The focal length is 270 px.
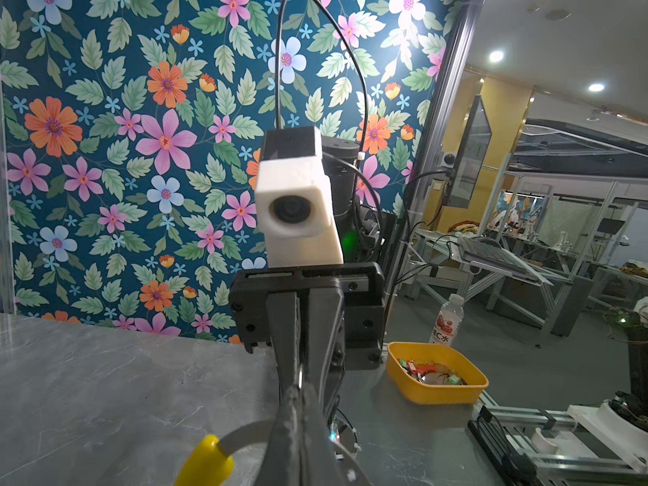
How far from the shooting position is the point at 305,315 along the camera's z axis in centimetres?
17.0

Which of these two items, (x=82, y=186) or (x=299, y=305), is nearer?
(x=299, y=305)

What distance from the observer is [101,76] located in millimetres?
576

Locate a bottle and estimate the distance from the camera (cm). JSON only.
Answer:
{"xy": [446, 320], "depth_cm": 88.6}

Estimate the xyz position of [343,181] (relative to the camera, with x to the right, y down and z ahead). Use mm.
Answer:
(16, -51, 246)

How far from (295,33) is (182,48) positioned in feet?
0.840

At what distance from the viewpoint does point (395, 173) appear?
0.747 m

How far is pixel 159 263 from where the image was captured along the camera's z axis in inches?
27.51

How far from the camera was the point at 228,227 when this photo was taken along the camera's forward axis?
2.327ft

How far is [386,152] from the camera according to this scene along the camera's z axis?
72.8 cm

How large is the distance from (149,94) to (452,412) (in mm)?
1010

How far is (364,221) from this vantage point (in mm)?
306

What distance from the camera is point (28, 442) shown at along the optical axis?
1.237 feet

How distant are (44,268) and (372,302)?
889 millimetres

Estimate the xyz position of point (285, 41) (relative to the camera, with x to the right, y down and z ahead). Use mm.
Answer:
(-92, -433, 623)

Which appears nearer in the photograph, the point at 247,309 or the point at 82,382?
the point at 247,309

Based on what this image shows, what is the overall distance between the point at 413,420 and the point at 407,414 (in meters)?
0.016

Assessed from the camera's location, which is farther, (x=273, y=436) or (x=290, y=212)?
(x=290, y=212)
